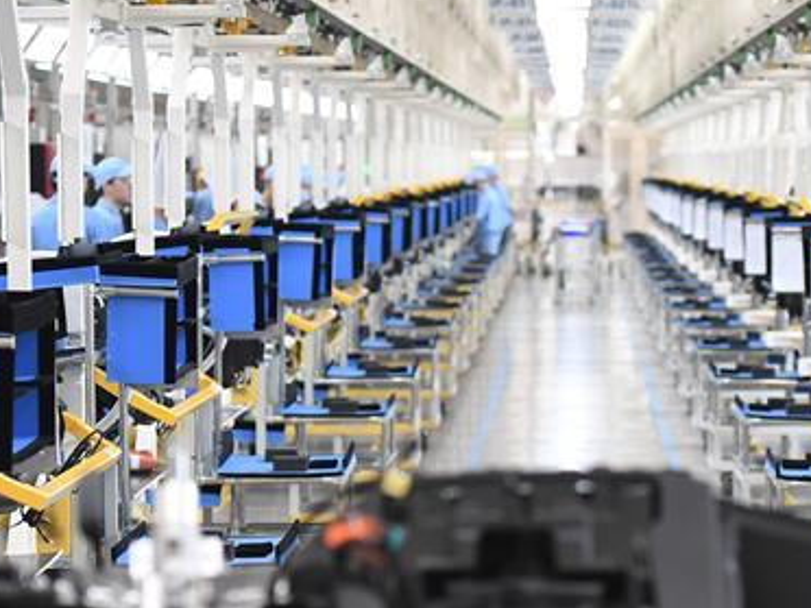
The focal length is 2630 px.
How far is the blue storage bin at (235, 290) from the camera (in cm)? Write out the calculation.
Edges: (237, 233), (237, 336)
Physical size ≈ 39.2 cm
Size in pixels = 336 - 233 = 103 px
Distance from the camera = focal length × physical size / size in pixels = 2630 × 39.2 / 103 = 1000.9 cm
